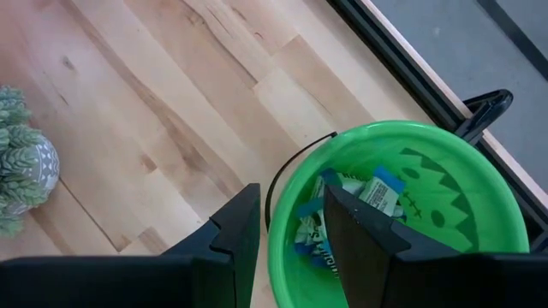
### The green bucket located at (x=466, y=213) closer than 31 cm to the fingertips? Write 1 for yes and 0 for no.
1

